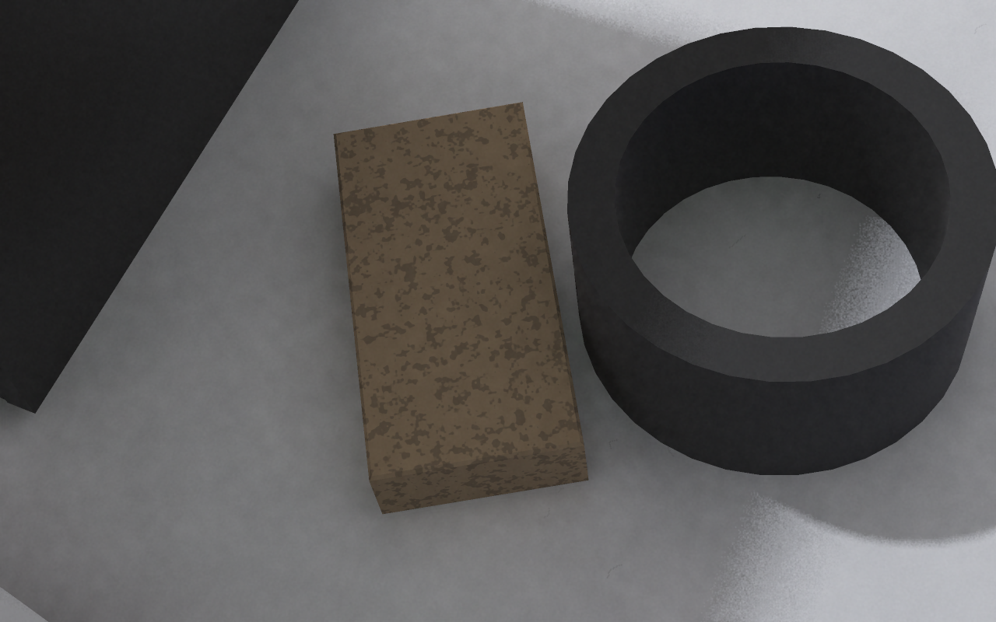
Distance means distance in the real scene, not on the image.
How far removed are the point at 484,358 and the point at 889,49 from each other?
0.498 feet

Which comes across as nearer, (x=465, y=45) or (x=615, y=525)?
(x=615, y=525)

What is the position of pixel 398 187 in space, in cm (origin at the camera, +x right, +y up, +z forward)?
(-2.6, 3.2, 42.3)

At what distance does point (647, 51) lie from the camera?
464mm

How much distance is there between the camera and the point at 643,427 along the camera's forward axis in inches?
15.89

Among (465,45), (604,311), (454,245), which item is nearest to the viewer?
(604,311)

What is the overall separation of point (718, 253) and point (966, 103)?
82 mm

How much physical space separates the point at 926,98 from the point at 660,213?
78mm

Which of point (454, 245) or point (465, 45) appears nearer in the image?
point (454, 245)

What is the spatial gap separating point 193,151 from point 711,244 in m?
0.145

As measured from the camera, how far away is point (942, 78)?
1.474ft

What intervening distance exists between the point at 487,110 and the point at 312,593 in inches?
5.24

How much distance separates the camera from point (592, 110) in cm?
45.6

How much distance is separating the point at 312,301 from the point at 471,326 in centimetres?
5.4

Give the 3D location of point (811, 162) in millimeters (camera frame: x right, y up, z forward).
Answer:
(82, 38, 430)

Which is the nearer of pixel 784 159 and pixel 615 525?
pixel 615 525

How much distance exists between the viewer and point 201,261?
443 mm

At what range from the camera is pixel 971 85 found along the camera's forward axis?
0.447m

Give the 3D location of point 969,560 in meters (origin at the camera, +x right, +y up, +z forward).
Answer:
(0.108, -0.057, 0.380)

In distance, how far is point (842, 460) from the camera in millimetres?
392

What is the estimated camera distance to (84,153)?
1.337 feet

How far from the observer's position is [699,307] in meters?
0.421

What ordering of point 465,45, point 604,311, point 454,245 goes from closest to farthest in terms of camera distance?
point 604,311, point 454,245, point 465,45
